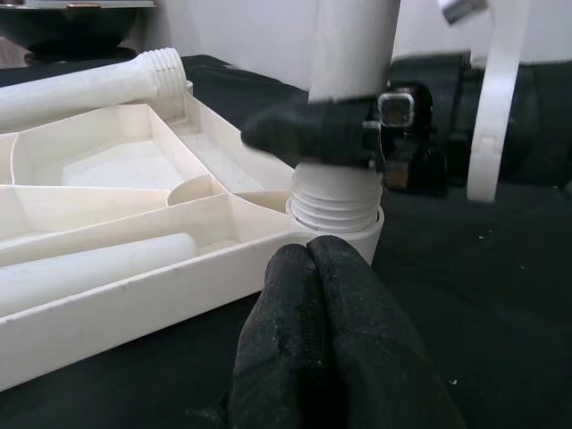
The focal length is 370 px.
### please estimate depth for the point at (39, 264)
Measure in mm.
about 176 mm

### Looking at this photo, what's the depth of the point at (224, 293)? Measure in mm.
about 199 mm

### From this vantage point, how far off is the point at (548, 288)? Measure in mm.
about 238 mm

### Determine whether the point at (46, 192) is located at a distance greater than 100 mm from the camera.
yes

